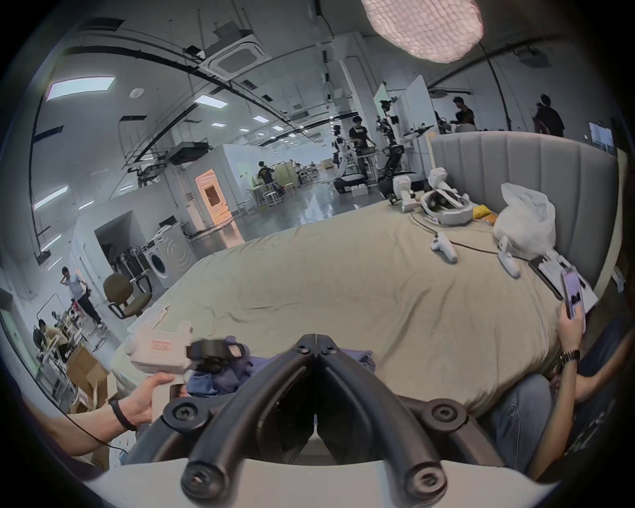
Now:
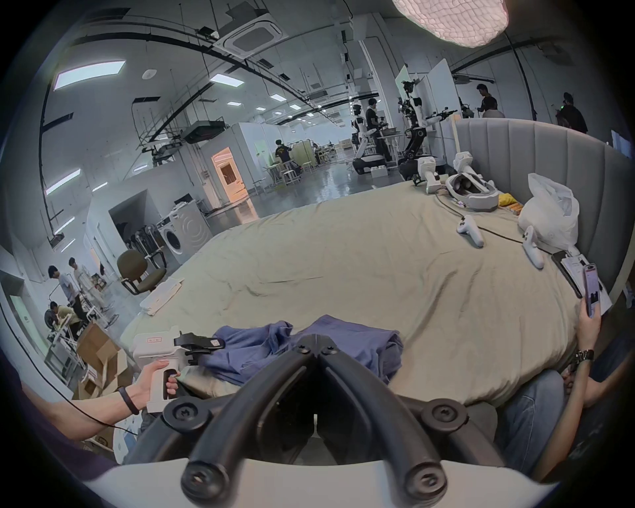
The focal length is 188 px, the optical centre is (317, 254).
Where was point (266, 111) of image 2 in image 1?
[249, 133]
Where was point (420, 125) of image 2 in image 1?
[397, 143]
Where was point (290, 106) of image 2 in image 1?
[272, 127]
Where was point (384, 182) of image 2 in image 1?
[364, 200]
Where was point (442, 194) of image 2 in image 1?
[417, 212]
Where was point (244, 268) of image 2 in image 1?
[226, 294]
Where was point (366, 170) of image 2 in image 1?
[347, 189]
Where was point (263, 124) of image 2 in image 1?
[246, 145]
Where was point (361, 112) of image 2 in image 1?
[341, 132]
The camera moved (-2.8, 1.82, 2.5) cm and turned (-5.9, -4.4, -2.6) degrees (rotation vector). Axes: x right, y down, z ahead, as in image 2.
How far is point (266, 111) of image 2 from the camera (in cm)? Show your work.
Same point in image 1: (249, 133)
Lens distortion: too large to triangulate
Depth ≈ 598.1 cm
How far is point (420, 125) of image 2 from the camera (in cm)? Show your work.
Same point in image 1: (397, 143)
Lens distortion: too large to triangulate
Depth ≈ 189.0 cm
